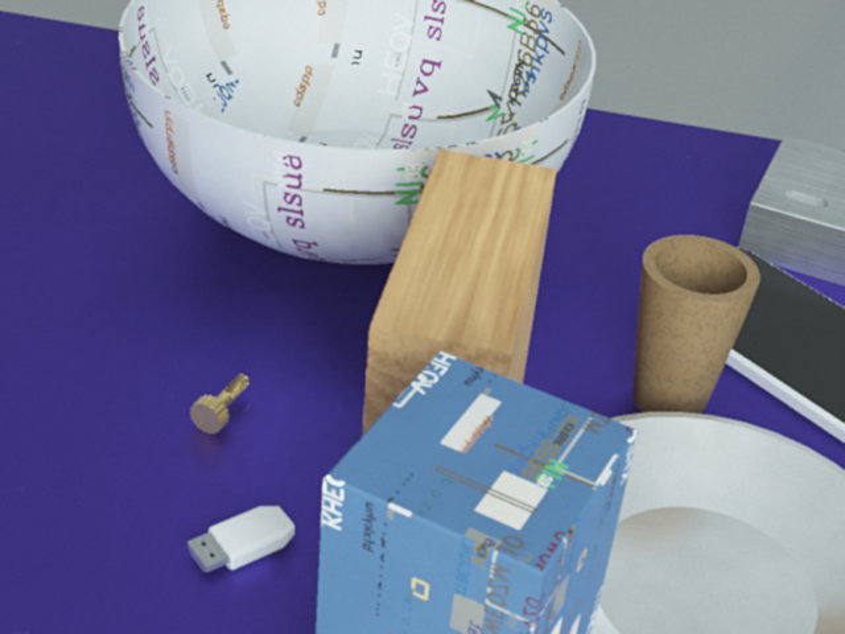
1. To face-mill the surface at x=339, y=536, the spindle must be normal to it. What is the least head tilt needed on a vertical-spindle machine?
About 90 deg.
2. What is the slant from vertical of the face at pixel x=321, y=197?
About 7 deg.
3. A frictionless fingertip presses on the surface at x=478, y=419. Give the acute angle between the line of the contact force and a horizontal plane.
About 90 deg.
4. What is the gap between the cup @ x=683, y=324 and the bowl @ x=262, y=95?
About 6.7 cm.
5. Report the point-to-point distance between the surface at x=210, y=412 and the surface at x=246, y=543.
About 6.8 cm.
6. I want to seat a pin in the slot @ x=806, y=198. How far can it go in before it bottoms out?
About 0.3 cm.
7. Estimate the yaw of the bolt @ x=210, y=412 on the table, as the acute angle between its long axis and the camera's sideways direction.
About 64 deg.
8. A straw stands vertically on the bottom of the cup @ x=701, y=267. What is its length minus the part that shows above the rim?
About 6.5 cm.
